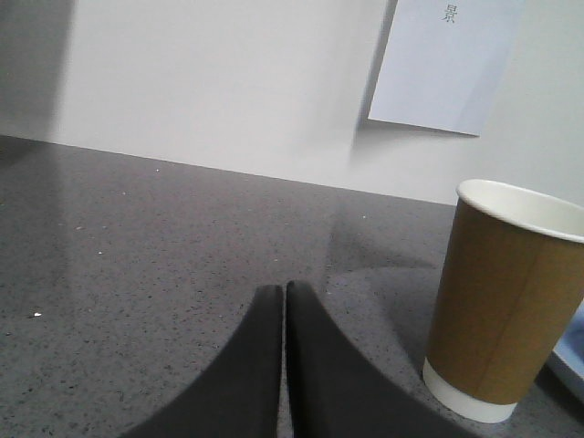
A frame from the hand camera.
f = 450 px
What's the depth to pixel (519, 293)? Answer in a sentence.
Seen from the camera, pixel (519, 293) lies at a depth of 23.0 cm.
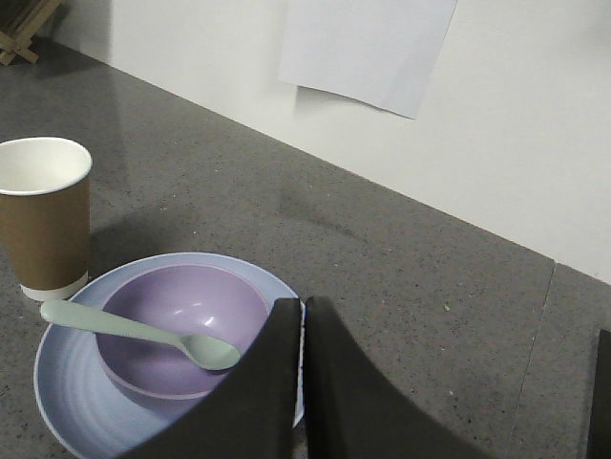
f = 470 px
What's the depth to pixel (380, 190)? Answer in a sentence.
Seen from the camera, pixel (380, 190) lies at a depth of 69.7 cm.
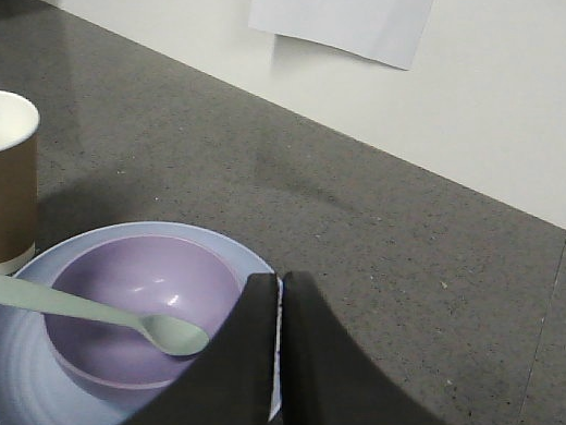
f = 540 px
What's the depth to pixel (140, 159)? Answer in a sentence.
Seen from the camera, pixel (140, 159) lies at a depth of 60.4 cm.
